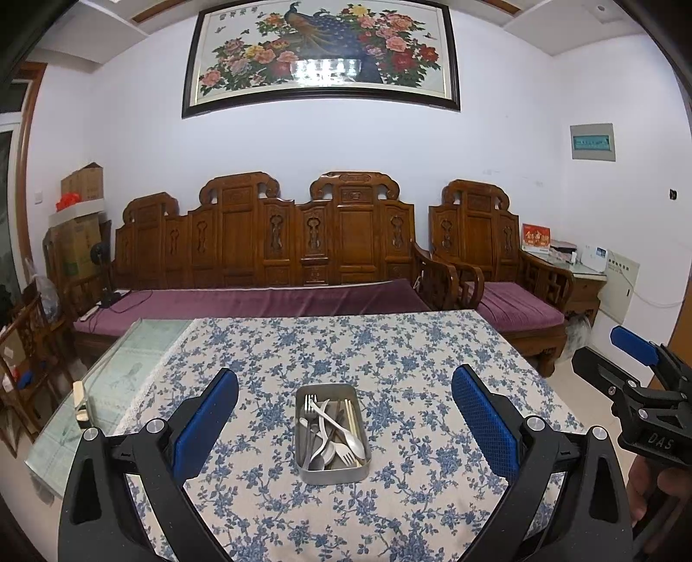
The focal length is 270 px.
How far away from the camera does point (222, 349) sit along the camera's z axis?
725 mm

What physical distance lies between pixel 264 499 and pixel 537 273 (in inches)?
70.09

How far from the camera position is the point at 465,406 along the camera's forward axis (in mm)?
97

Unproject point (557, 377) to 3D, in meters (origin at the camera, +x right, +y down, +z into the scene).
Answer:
(1.303, 0.513, 1.193)

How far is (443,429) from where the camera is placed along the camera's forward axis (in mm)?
465

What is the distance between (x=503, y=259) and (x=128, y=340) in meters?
2.089

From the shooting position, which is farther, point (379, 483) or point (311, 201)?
point (311, 201)

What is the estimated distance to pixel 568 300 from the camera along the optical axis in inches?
43.19

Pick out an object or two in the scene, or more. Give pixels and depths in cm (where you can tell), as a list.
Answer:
- blue-flowered tablecloth (389, 367): 66.6 cm
- grey metal tin (302, 464)
- carved wooden sofa (277, 260): 151.1 cm
- matching armchair (498, 268): 158.3 cm

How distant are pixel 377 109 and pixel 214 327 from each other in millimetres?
1479

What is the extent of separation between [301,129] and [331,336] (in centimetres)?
125.4

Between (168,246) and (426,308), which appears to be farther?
(168,246)

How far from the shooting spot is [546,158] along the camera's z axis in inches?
55.52

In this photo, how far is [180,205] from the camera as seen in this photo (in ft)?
4.738

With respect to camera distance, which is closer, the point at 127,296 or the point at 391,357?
the point at 391,357

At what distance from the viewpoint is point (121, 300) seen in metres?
1.279

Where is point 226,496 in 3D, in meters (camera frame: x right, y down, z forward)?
(-0.200, 0.339, 0.316)

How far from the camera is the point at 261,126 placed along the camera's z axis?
132.2 cm
